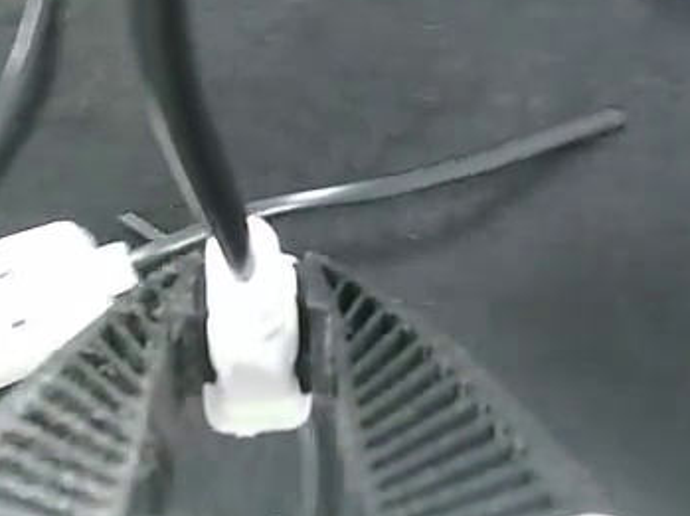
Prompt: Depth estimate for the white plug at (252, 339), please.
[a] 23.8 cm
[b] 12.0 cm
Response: [b] 12.0 cm

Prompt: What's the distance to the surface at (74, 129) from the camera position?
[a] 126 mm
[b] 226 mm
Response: [b] 226 mm

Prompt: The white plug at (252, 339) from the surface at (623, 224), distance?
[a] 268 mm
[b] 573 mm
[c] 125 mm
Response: [c] 125 mm

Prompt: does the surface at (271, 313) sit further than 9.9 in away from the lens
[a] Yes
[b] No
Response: [b] No

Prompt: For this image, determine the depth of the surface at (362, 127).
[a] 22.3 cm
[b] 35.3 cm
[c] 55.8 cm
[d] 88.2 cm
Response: [a] 22.3 cm

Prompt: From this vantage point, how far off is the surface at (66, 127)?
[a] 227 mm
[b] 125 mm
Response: [a] 227 mm

